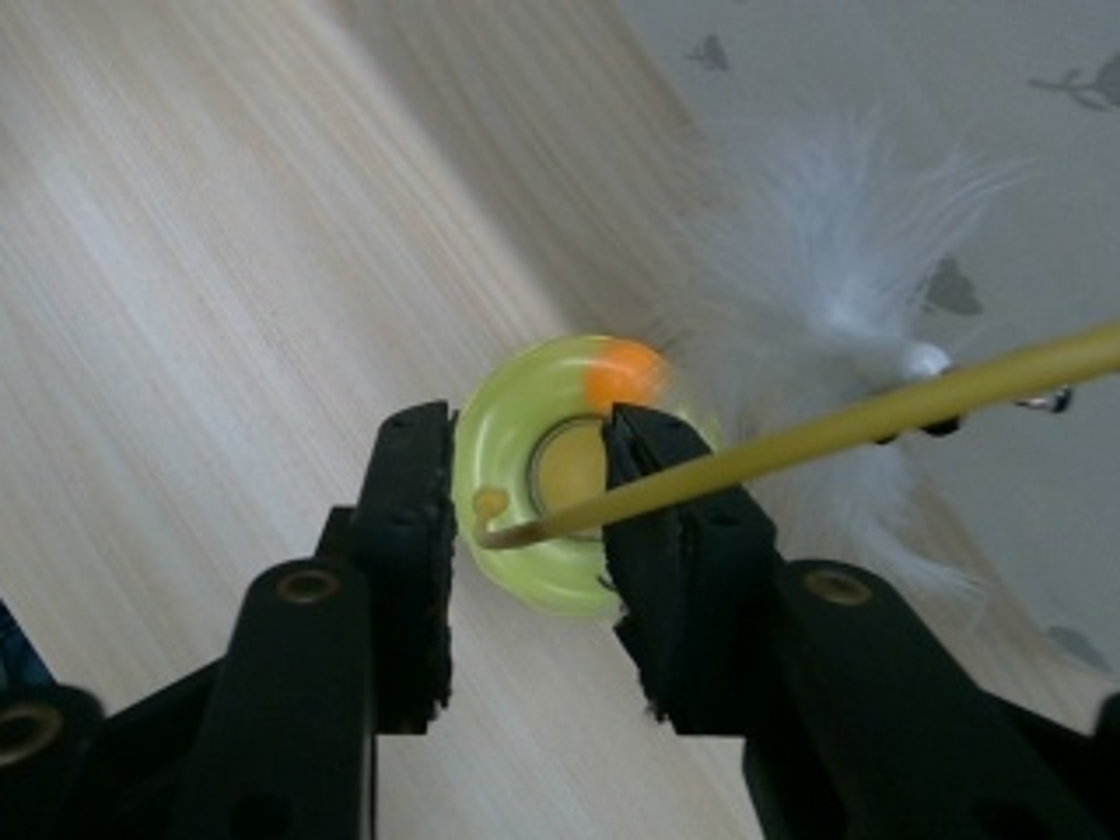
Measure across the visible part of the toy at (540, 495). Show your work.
True size ≈ 8.2 cm
Opposite edges: (521, 595), (572, 338)
Size in pixels = √((572 − 521)² + (595 − 338)²) = 262 px
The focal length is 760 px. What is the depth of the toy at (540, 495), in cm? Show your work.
Distance = focal length × true size ÷ size in pixels = 760 × 8.2 ÷ 262 = 23.8 cm
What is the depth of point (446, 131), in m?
0.280
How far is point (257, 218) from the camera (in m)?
0.285
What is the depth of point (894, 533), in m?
0.272
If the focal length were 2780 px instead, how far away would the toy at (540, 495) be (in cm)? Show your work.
Distance = focal length × true size ÷ size in pixels = 2780 × 8.2 ÷ 262 = 87.0 cm
